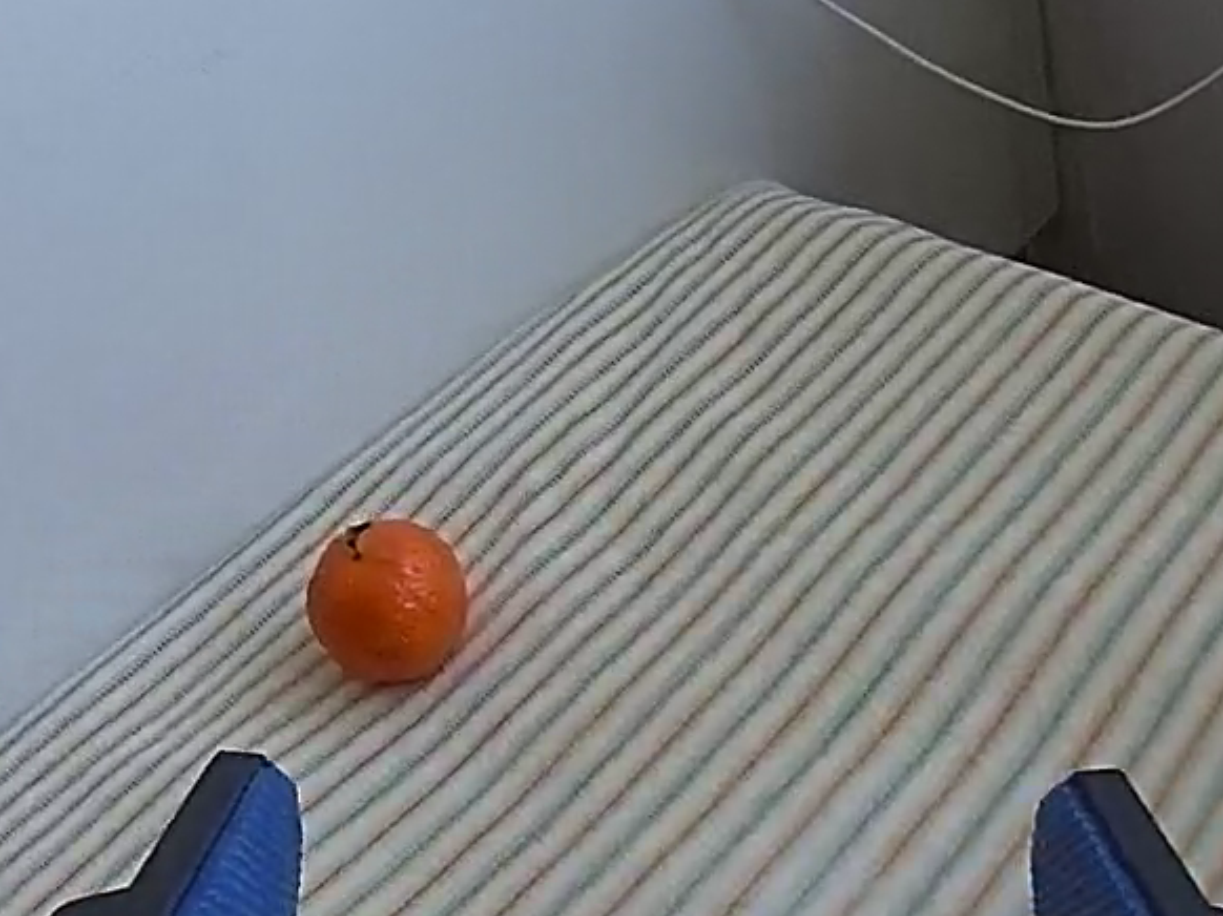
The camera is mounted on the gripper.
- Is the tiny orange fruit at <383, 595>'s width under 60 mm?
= Yes
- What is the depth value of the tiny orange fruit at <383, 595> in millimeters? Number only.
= 275
